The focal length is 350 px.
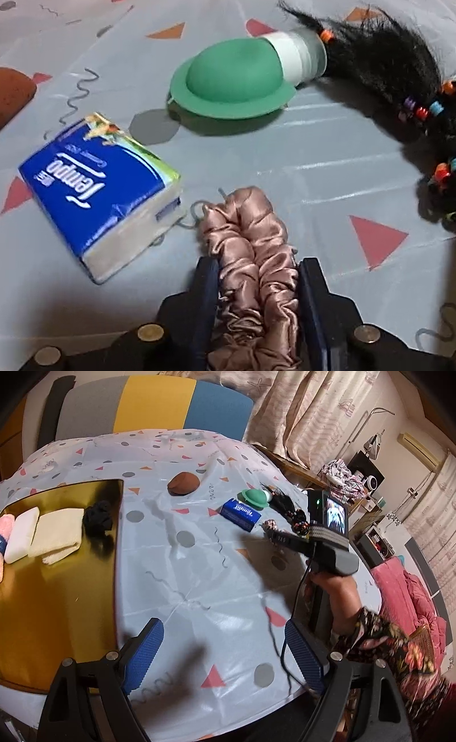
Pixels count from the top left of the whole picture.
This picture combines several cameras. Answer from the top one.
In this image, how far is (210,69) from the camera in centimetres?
18.0

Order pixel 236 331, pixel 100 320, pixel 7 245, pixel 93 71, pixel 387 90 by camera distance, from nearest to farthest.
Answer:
pixel 236 331 < pixel 100 320 < pixel 7 245 < pixel 387 90 < pixel 93 71

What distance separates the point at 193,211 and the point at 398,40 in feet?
0.487

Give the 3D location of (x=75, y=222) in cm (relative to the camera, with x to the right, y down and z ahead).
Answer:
(-5.9, 1.4, 12.3)

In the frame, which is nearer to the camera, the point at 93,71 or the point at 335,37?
the point at 335,37

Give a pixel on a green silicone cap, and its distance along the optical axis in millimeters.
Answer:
[231,80], 175 millimeters

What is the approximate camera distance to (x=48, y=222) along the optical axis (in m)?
0.153

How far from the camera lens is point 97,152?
0.476 ft

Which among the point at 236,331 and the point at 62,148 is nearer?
the point at 236,331

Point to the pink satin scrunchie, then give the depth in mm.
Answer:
(249, 293), 105 mm

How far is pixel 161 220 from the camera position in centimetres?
14.0

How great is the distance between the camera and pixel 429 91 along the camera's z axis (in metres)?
0.154

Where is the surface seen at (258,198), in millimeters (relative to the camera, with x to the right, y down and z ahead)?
(12, 5, 132)

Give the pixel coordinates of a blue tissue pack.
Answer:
[100, 189]

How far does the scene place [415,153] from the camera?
0.542 feet

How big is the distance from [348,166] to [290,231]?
4.9 cm

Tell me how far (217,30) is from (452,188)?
0.672ft

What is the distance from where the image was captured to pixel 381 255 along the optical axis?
12.9 centimetres

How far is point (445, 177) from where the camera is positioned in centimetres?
13.2

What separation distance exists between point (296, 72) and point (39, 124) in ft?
0.541

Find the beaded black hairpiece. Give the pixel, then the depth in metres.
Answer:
(427, 100), 0.154 metres
